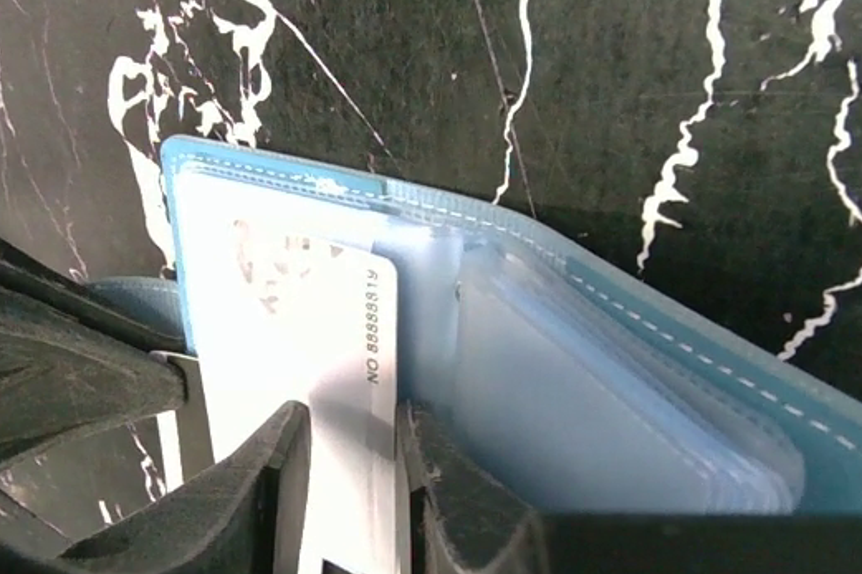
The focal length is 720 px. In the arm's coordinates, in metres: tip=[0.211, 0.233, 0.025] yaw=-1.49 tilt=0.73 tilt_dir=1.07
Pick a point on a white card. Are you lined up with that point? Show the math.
White card: pixel (290, 295)
Going straight down, the gripper lands at: (355, 411)
Gap right in the picture ~ -0.015 m
Gap up in the picture ~ 0.023 m
Picture right, in the arm's axes = (cos(yaw), sin(yaw)) = (cos(-1.49), sin(-1.49)) = (0.081, -0.997)
Picture up, in the arm's axes = (-sin(yaw), cos(yaw)) = (0.997, 0.081)
Move = gap right * picture right + gap up * picture up = -0.015 * (0.081, -0.997) + 0.023 * (0.997, 0.081) = (0.022, 0.017) m
New position = tip + move = (0.211, 0.233) + (0.022, 0.017) = (0.233, 0.250) m
Length of the move = sqrt(0.022**2 + 0.017**2) = 0.028 m
Lined up (within 0.02 m)? 0.028 >= 0.02, so no
